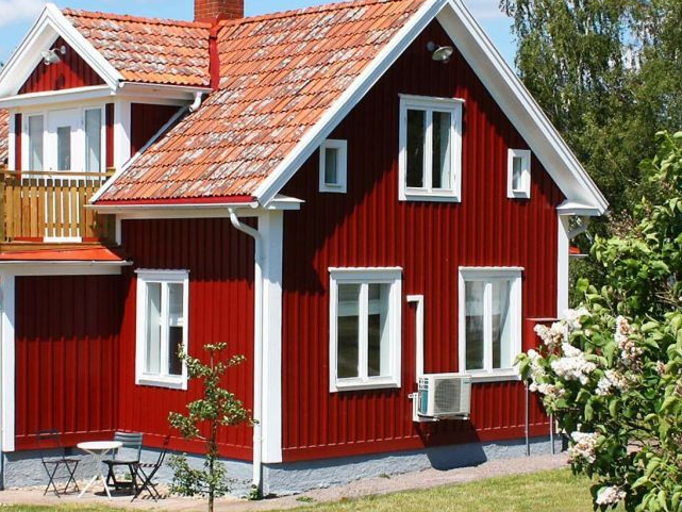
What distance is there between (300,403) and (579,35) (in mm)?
25703

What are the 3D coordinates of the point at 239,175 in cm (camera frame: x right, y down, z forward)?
(-142, -113, 2071)

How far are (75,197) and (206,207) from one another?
3213mm

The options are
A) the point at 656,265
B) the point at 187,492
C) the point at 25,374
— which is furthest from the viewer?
the point at 25,374

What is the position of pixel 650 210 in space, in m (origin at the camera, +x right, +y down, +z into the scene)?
(2.06, -0.31, 9.89)

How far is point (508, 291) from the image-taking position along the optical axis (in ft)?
79.5

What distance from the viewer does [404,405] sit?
2246 centimetres

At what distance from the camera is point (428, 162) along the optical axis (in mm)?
22851

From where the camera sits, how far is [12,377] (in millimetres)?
22189

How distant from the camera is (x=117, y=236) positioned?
2330cm

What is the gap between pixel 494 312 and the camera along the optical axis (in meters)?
24.0

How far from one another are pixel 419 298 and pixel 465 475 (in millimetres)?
2791

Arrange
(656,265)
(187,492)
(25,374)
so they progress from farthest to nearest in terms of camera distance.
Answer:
1. (25,374)
2. (187,492)
3. (656,265)

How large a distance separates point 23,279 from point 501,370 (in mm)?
7690

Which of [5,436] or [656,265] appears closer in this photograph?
[656,265]

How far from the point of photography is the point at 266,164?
67.4ft

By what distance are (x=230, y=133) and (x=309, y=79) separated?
4.78ft

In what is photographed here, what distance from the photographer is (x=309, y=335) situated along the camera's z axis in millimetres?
21305

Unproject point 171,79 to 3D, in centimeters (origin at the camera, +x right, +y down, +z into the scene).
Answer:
(-271, -283, 2367)

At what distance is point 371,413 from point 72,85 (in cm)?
741

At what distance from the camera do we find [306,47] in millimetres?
23589

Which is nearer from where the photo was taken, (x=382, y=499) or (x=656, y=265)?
(x=656, y=265)

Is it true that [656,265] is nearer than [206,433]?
Yes
